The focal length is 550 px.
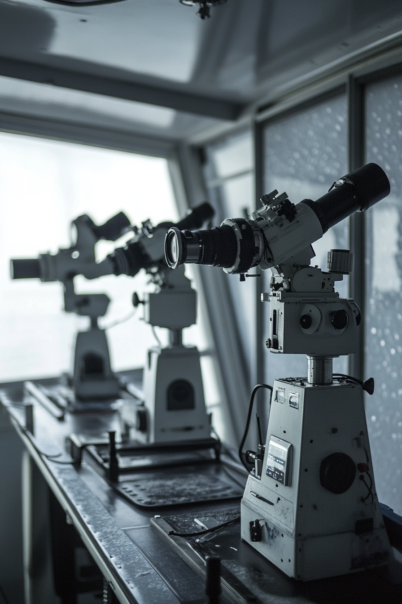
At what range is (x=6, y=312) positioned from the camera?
362 cm

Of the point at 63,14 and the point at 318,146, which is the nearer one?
the point at 63,14

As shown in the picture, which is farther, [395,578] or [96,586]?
[96,586]

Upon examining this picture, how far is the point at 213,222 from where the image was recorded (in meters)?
4.02

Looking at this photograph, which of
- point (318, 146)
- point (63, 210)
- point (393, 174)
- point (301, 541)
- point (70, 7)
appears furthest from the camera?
point (63, 210)

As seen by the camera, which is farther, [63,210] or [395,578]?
[63,210]

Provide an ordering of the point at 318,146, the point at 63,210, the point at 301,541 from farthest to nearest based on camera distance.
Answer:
the point at 63,210, the point at 318,146, the point at 301,541

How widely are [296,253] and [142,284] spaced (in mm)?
2780

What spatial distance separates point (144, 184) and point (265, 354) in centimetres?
159

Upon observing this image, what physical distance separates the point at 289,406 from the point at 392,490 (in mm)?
1462

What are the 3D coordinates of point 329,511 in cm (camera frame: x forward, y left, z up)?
(127, -30, -48)

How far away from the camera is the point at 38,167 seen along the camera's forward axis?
3621 mm

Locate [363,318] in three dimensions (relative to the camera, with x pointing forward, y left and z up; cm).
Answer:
(261, -77, -8)

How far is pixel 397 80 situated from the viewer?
7.77 ft

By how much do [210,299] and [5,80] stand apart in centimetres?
209

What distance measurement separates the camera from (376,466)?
8.53ft

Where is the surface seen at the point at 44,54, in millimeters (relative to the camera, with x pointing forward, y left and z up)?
(2590, 734, 1160)

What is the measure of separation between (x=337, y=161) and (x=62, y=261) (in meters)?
1.51

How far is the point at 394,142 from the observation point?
7.88 feet

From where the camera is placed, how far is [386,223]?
2.47 meters

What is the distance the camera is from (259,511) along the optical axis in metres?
1.37

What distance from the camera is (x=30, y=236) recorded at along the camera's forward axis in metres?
3.63

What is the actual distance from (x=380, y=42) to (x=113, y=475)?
2065 mm
